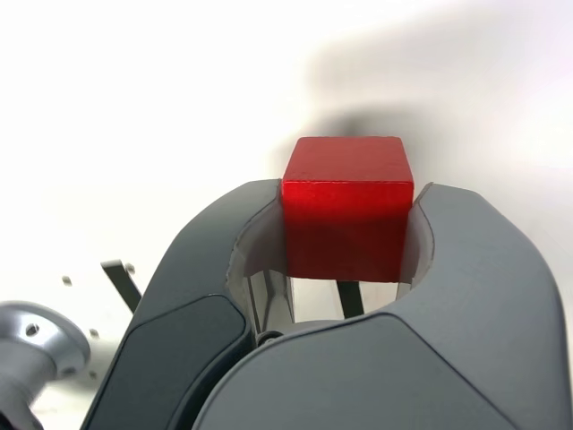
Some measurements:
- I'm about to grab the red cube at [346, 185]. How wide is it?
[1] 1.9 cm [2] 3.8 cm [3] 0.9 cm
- [2]
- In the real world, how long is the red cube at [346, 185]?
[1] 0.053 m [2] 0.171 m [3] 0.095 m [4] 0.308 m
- [1]
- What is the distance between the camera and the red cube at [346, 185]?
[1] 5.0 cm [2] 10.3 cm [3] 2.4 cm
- [2]
